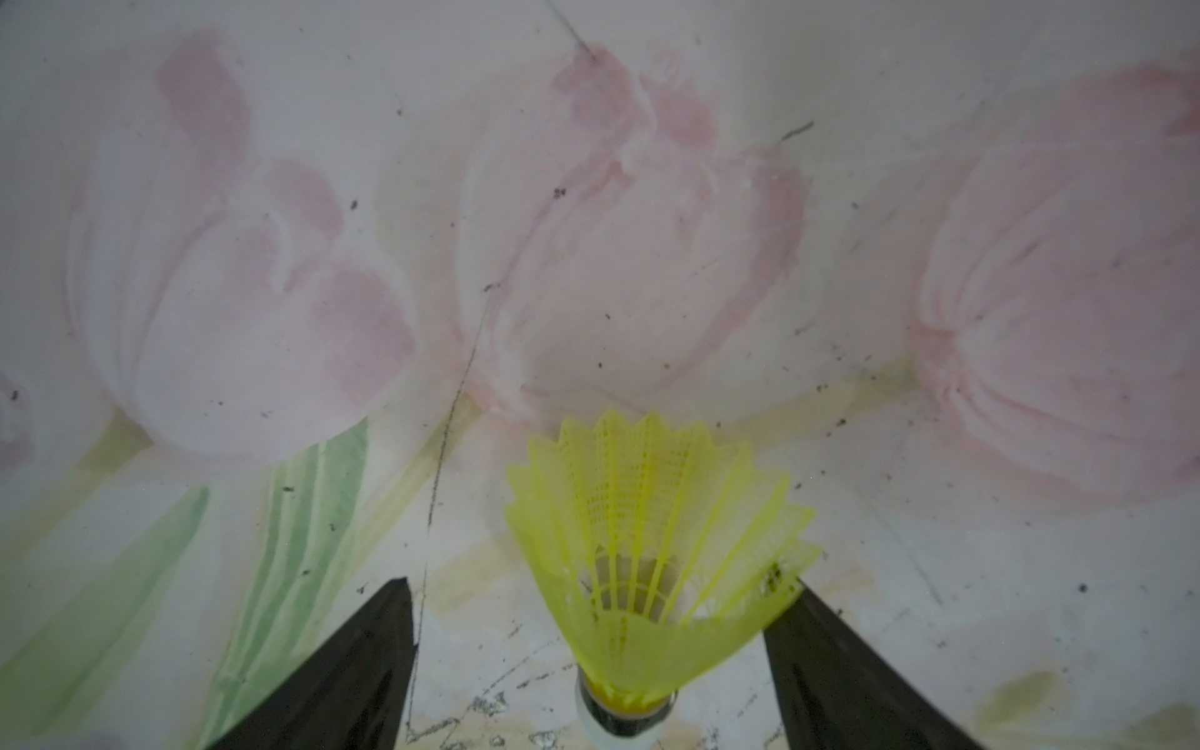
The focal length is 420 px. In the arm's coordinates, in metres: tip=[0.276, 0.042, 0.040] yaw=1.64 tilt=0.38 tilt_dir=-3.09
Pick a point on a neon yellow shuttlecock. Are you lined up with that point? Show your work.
Neon yellow shuttlecock: at (669, 553)
Going straight down, the gripper lands at: (590, 538)
Error right in the picture ≈ 0.023 m
Error up in the picture ≈ -0.005 m
Picture right, in the arm's axes = (cos(yaw), sin(yaw)) = (cos(1.64), sin(1.64)) = (-0.069, 0.998)
Picture up, in the arm's axes = (-sin(yaw), cos(yaw)) = (-0.998, -0.069)
Move = error right · picture right + error up · picture up = 0.023 · (-0.069, 0.998) + (-0.005) · (-0.998, -0.069) = (0.003, 0.023) m
Goal = tip + move = (0.276, 0.042) + (0.003, 0.023) = (0.279, 0.065) m
Length of the move = √(0.003² + 0.023²) = 0.023 m
Lined up (within 0.02 m)? 0.023 ≥ 0.02, so no
